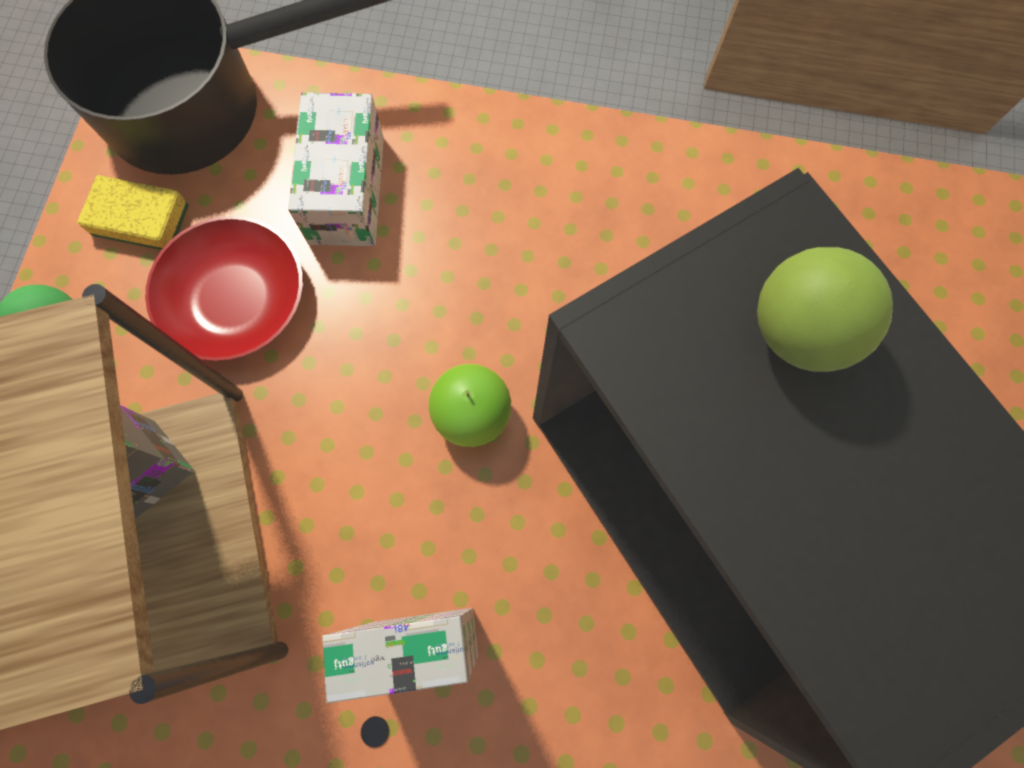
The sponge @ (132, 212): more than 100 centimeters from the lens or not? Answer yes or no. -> No.
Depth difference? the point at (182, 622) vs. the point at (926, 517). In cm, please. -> The distance from the camera to the point at (182, 622) exceeds that to the point at (926, 517) by 22.2 centimeters.
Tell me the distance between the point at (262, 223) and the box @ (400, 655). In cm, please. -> The estimated distance from the box @ (400, 655) to the point at (262, 223) is 44.9 centimeters.
